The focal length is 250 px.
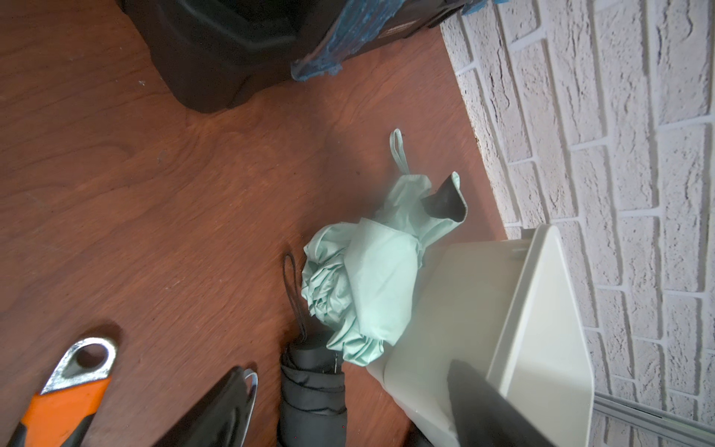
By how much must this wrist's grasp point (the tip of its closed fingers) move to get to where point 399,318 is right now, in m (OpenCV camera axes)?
(0.039, 0.017, 0.110)

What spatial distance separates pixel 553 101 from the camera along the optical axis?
15.49 inches

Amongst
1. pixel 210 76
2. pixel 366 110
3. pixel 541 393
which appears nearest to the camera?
pixel 210 76

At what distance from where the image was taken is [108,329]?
156mm

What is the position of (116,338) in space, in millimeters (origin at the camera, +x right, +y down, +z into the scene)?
(-149, 64, 158)

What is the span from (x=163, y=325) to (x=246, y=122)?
0.155 metres

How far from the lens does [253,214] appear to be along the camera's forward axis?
0.689ft

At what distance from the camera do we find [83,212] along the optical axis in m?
0.150

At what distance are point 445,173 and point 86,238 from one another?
399mm

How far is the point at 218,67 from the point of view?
108 mm

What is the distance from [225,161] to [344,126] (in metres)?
0.127

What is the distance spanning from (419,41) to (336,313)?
1.191 feet

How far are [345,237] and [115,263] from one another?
0.153m

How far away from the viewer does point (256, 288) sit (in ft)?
0.692

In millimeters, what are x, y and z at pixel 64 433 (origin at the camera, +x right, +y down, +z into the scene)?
(-154, 102, 134)

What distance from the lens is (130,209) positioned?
0.163 metres

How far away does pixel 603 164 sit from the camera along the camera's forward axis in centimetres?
40.4

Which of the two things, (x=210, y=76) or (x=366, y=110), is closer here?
(x=210, y=76)

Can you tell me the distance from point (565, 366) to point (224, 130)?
1.652 feet

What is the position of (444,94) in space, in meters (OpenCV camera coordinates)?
(0.146, -0.199, 0.392)

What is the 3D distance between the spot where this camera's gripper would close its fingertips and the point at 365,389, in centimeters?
22.1

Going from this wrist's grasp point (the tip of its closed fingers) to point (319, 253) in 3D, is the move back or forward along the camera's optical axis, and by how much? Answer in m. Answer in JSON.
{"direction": "forward", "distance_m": 0.114}

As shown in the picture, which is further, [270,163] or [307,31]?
[270,163]

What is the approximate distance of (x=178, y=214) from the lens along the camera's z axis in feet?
0.586

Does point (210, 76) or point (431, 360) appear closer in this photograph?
point (210, 76)

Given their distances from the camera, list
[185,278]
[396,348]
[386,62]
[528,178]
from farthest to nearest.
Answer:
[528,178], [386,62], [396,348], [185,278]

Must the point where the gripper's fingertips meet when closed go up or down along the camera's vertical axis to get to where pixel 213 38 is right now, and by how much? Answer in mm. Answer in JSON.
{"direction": "up", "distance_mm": 118}
